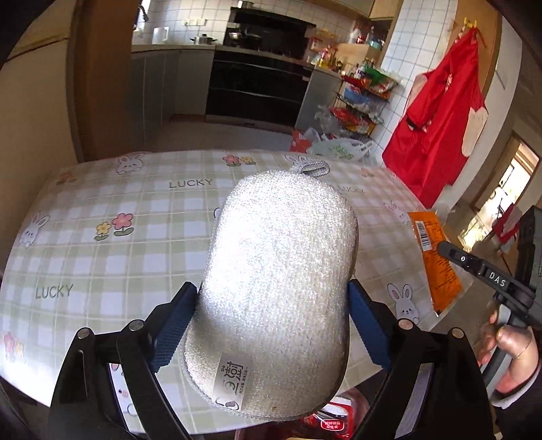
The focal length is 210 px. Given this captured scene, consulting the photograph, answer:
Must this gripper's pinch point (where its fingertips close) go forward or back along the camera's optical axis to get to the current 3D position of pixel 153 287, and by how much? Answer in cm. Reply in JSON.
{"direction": "forward", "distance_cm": 10.9}

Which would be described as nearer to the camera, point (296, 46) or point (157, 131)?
point (157, 131)

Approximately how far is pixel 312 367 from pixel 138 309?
234mm

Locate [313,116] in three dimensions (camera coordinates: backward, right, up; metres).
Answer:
(-1.819, 0.426, 1.061)

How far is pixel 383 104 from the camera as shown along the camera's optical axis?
4.042ft

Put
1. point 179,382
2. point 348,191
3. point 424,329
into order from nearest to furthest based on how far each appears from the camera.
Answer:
1. point 179,382
2. point 424,329
3. point 348,191

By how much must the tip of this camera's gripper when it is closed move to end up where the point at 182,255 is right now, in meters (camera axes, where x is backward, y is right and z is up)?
(-0.156, -0.128, -0.010)

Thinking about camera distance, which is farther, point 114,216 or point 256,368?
point 114,216

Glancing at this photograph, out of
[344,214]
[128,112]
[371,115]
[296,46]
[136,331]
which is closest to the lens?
[136,331]

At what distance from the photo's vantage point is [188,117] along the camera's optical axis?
1.73 metres

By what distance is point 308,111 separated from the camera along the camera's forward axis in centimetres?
178.2

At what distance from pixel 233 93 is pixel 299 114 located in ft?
2.17

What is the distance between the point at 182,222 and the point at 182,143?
1.38 metres

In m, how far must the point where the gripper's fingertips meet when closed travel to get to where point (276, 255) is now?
0.03

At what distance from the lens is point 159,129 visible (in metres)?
1.40

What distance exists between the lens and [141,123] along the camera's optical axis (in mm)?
1024

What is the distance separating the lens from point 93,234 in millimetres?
260

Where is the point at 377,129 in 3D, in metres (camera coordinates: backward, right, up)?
(-1.354, 0.842, 0.747)

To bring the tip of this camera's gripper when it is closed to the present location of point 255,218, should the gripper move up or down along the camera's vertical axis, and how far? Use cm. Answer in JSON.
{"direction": "up", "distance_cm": 3.8}

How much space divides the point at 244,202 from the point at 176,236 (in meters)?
0.23

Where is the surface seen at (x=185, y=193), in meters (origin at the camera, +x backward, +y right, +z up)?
(-0.377, -0.162, 0.062)

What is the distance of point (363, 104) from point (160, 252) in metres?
1.58

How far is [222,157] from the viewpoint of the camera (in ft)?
1.63

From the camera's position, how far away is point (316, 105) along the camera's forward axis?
173.6cm

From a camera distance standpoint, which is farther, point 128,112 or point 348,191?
point 128,112

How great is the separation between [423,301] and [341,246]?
1.242ft

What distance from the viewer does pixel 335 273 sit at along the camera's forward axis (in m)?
0.10
